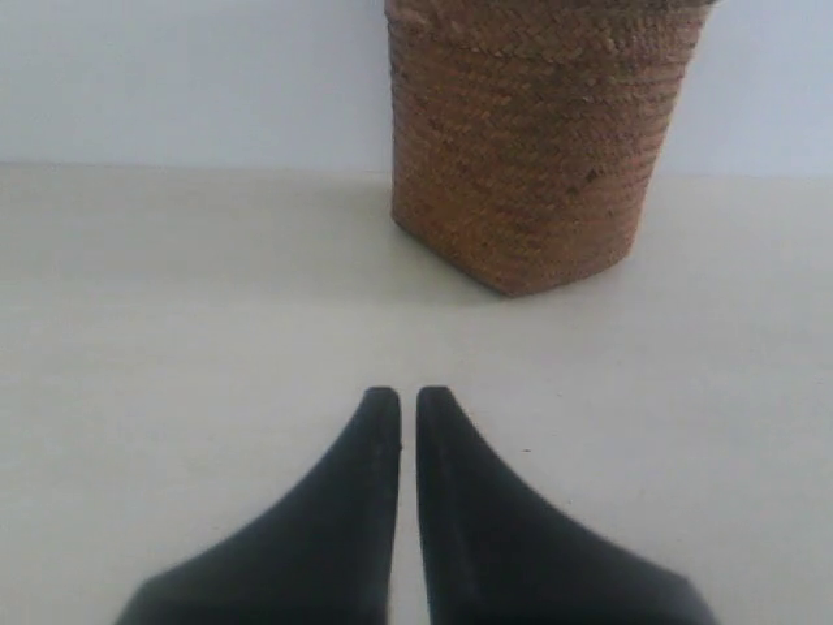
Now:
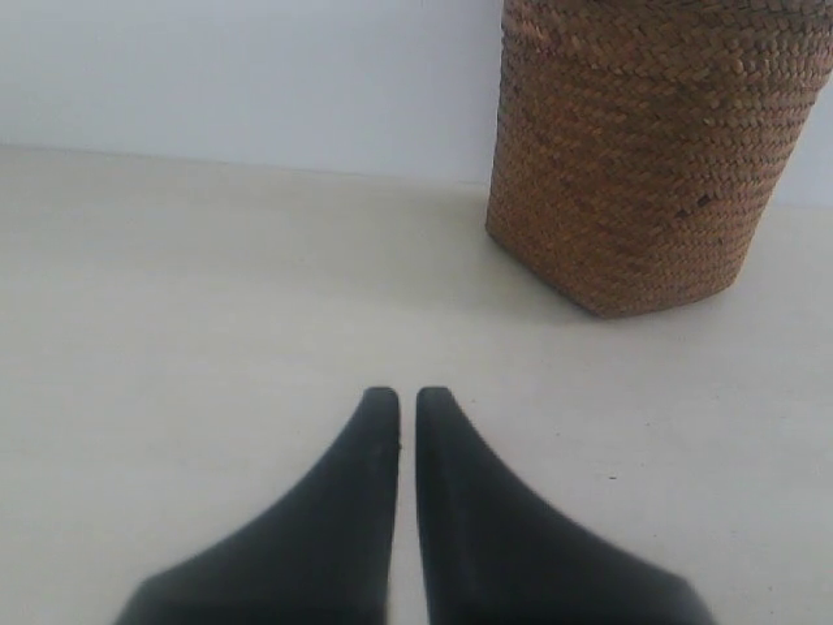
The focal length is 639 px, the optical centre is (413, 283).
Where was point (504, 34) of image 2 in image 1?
[388, 21]
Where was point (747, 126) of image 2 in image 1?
[624, 102]
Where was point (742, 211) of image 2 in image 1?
[628, 184]
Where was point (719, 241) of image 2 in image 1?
[609, 214]
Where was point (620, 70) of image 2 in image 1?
[500, 53]
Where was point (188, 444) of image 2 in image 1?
[86, 467]
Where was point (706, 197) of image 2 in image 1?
[593, 172]
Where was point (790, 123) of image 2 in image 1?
[663, 96]
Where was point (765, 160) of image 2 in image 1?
[644, 134]
